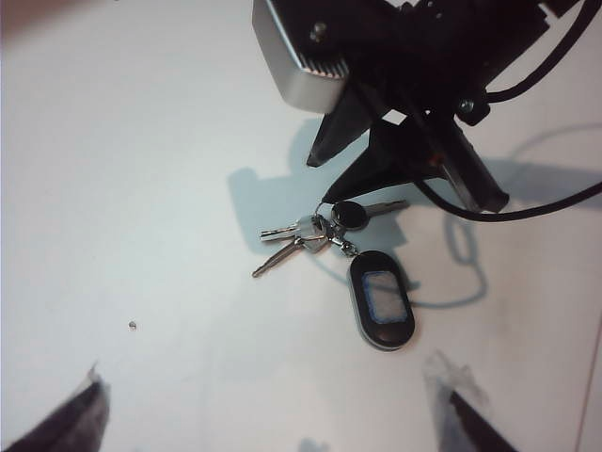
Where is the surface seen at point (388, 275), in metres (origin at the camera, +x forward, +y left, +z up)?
(0.291, -0.054, -0.033)

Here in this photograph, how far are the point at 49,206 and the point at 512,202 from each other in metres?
0.352

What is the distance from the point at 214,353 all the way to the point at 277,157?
16.8 cm

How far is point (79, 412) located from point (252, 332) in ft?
0.600

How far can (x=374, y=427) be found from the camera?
0.788ft

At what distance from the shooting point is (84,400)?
8.8cm

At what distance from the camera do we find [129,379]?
0.244m

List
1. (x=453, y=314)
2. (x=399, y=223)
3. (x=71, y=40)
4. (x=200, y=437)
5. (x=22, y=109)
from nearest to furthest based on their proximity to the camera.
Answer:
(x=200, y=437) → (x=453, y=314) → (x=399, y=223) → (x=22, y=109) → (x=71, y=40)

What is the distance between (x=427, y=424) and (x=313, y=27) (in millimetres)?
214

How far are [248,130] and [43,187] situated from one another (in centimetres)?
16.2

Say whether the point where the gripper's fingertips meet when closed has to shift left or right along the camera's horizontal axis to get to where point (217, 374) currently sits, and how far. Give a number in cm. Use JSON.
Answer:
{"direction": "left", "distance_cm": 4.4}

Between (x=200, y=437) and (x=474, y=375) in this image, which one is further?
(x=474, y=375)

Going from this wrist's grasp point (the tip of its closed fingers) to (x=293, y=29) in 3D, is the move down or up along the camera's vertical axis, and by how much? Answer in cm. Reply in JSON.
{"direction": "up", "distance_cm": 11.5}

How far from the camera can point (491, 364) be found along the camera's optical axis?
0.875 ft

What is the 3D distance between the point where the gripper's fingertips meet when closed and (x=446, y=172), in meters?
0.143

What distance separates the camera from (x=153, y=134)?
357 mm

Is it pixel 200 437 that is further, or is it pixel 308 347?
pixel 308 347

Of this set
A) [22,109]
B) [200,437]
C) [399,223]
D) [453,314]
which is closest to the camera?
[200,437]

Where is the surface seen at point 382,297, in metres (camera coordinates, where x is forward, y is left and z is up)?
(0.282, -0.048, -0.046)

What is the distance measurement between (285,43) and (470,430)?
0.477ft

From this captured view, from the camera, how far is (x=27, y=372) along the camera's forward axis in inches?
9.52

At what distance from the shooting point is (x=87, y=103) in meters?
0.371

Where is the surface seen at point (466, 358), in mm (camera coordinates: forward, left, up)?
(268, -98, -82)

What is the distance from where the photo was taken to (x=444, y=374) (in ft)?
0.855

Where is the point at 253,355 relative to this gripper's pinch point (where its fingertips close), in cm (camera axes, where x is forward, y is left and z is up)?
(16.3, 2.4, -3.9)

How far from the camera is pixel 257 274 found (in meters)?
0.287

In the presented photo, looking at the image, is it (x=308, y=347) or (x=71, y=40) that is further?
(x=71, y=40)
